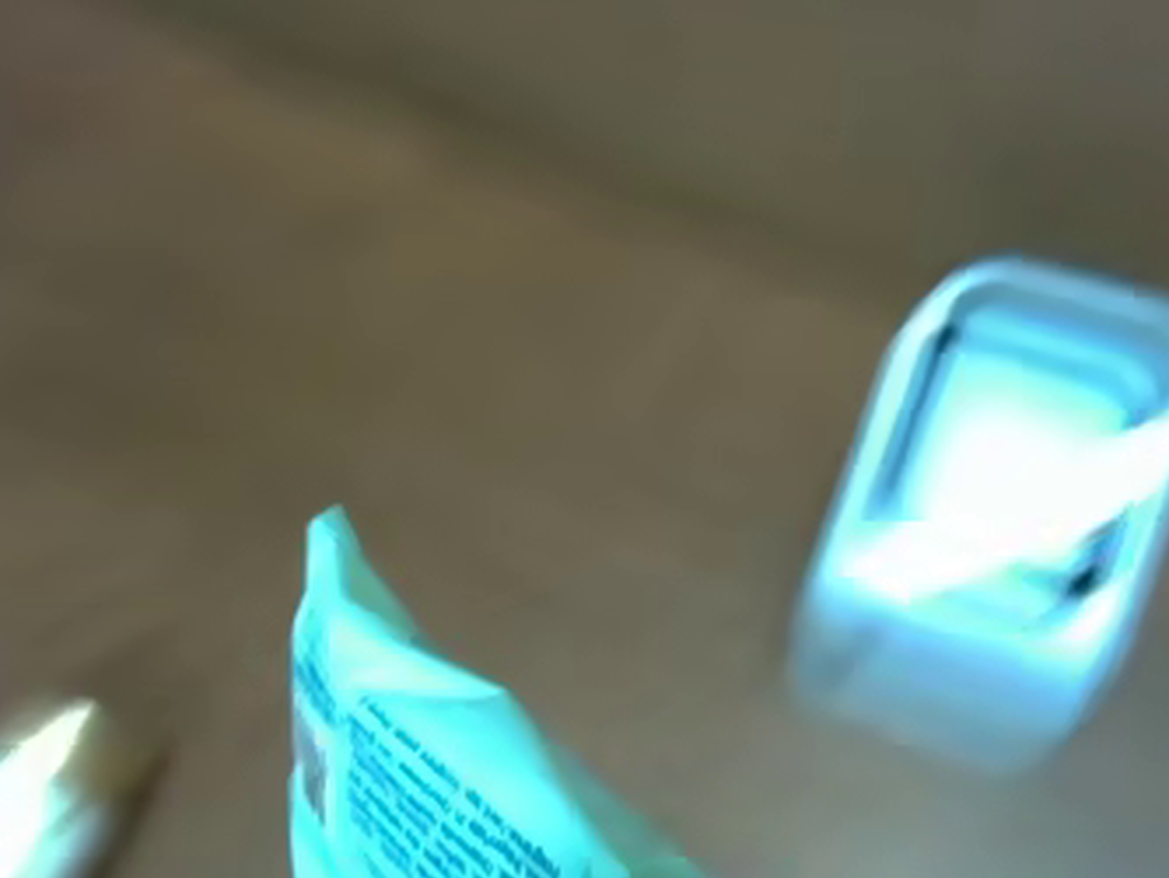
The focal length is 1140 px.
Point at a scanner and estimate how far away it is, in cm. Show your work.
Location: (1009, 505)
Edge pixels: (919, 746), (1087, 278)
Span in pixels = sqrt((1087 - 919)^2 + (746 - 278)^2) = 497 px
Actual span ≈ 16.3 cm
Depth = focal length * actual span / span in pixels = 1140 * 16.3 / 497 = 37.4 cm
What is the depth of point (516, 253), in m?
0.494
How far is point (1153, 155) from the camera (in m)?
0.359
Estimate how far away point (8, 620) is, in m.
0.426
